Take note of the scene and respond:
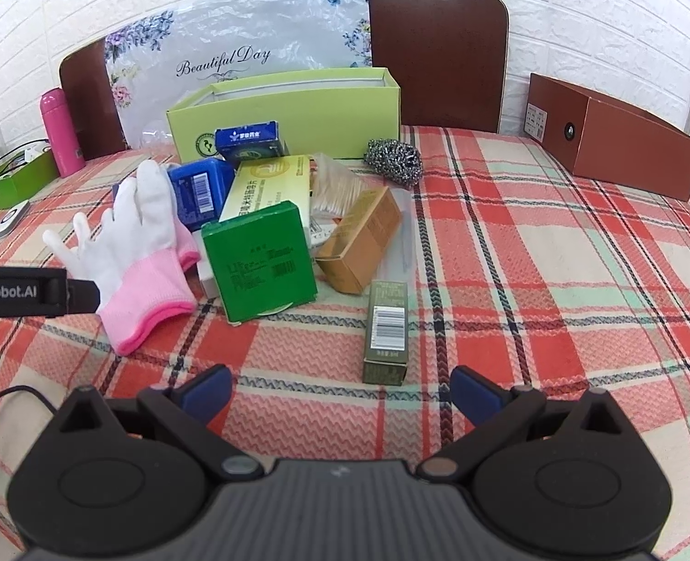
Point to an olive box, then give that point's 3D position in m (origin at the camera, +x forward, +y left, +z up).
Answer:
[387, 336], at (0.173, -0.022, -0.029)

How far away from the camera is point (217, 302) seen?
22.4 centimetres

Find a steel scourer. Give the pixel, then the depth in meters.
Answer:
(393, 160), 0.326 meters

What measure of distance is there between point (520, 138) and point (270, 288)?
1.519ft

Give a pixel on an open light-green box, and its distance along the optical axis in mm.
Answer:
(288, 111), 342 mm

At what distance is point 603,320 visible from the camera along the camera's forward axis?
19.4 cm

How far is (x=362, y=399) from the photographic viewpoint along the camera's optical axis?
16.8 cm

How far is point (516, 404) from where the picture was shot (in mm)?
78

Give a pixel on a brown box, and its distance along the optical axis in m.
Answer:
[613,144], 0.308 m

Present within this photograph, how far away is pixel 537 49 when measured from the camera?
39.2 centimetres

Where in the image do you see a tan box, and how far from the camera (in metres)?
(361, 242), 0.223 metres

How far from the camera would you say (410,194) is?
0.320 m

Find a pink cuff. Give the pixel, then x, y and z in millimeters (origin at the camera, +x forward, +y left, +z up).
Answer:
(146, 294), at (201, 134, -9)

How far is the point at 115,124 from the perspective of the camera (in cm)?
51.0

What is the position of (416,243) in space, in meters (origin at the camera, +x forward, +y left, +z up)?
(0.267, -0.057, 0.030)

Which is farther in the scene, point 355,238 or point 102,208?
point 102,208

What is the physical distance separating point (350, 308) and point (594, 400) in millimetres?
163

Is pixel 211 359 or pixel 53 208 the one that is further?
pixel 53 208

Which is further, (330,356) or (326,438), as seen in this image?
(330,356)

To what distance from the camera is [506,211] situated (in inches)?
11.90

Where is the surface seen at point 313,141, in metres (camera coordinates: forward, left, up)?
(0.370, 0.036, 0.161)

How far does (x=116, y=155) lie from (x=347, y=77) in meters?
0.454

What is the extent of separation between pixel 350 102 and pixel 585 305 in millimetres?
302
